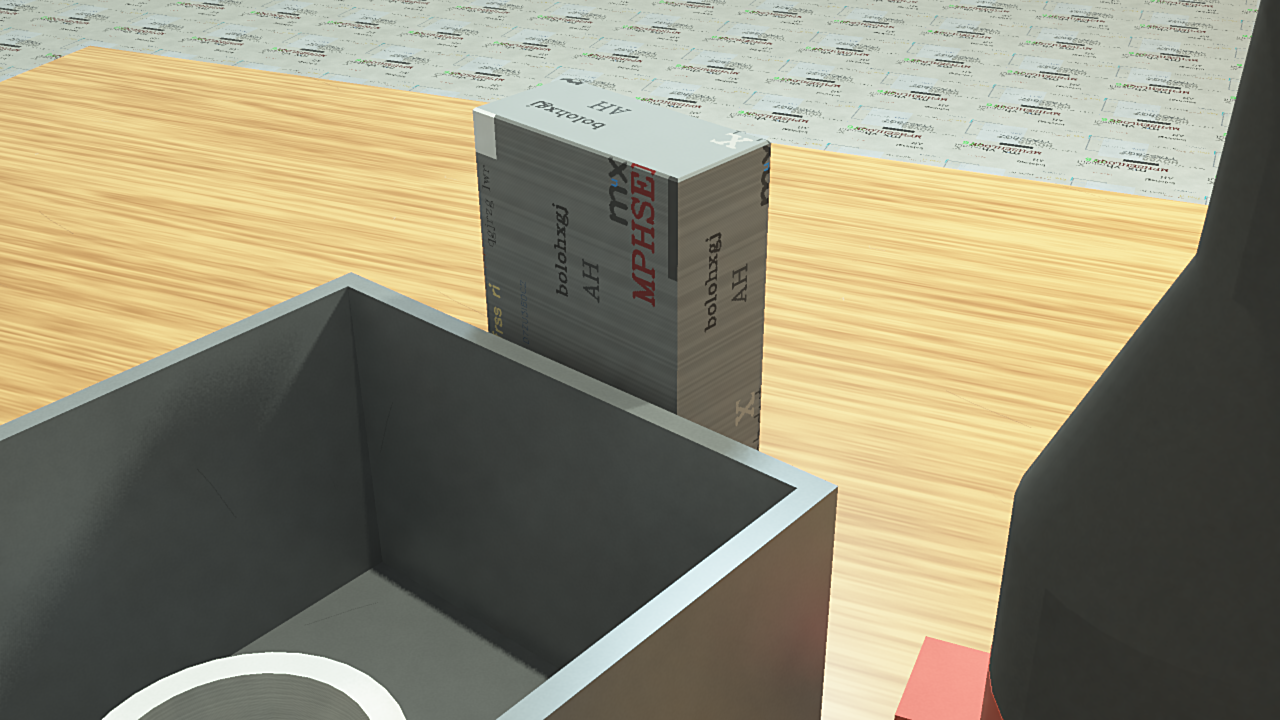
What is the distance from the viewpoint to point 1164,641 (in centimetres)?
21.8

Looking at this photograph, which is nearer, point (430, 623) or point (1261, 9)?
point (1261, 9)

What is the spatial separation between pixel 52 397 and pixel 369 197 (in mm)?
252

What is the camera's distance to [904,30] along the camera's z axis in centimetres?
391.6

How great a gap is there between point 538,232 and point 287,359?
10.1 centimetres

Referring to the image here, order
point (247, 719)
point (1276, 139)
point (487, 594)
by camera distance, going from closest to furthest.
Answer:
point (1276, 139) < point (247, 719) < point (487, 594)

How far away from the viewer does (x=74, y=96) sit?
100.7 centimetres

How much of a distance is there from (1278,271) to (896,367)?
461 millimetres

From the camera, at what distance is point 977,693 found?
42.7 centimetres

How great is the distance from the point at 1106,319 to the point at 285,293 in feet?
1.373

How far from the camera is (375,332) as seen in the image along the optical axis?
478 millimetres

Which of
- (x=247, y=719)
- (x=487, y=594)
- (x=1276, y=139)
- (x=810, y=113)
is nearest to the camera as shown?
(x=1276, y=139)

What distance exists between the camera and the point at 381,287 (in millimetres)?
477

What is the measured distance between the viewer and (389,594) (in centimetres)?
52.0

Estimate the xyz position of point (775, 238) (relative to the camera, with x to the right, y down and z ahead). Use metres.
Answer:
(0.076, -0.068, 0.790)

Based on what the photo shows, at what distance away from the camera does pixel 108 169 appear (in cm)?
88.8

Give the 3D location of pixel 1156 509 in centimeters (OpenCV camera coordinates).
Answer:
(8.0, 2.3, 21.9)

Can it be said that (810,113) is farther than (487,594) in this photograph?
Yes

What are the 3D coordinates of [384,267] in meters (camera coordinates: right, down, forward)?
(-0.138, -0.050, 0.763)

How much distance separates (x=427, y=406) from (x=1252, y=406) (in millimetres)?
310

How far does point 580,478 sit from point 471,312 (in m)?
0.297

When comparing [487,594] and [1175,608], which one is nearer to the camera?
[1175,608]

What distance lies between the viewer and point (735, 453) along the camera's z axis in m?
0.388
